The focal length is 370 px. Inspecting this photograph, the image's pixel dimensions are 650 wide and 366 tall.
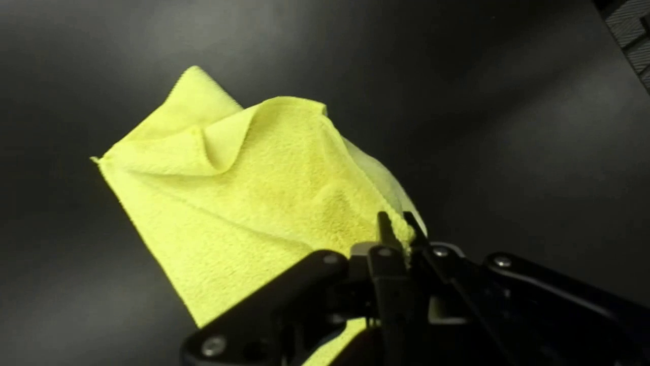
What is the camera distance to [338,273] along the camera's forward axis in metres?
0.117

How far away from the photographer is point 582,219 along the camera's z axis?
0.271m

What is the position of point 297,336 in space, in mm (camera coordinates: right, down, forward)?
(-8, 44, 107)

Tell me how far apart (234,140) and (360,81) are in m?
0.110

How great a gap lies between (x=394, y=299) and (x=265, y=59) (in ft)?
0.873

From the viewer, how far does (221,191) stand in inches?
10.96

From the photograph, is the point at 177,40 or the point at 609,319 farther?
the point at 177,40

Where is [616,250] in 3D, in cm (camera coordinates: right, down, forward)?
(20.7, 4.6, 26.6)

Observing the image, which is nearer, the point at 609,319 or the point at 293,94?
the point at 609,319

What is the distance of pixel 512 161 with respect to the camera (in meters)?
0.280

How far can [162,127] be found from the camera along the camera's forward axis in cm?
30.0

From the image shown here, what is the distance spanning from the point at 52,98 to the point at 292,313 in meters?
0.359

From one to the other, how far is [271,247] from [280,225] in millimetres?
17

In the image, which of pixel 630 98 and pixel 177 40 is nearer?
pixel 630 98

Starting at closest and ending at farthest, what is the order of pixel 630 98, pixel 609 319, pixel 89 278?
pixel 609 319
pixel 630 98
pixel 89 278

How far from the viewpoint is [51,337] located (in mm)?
326

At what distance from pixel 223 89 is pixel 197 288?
6.38 inches

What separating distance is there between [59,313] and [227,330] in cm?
32.6

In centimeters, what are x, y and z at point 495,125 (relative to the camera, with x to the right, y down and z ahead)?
(12.9, -4.6, 28.3)

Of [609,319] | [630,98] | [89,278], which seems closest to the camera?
[609,319]

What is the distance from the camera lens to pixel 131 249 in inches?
12.57

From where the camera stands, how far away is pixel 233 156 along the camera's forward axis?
276 mm

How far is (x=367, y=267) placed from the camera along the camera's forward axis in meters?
0.124
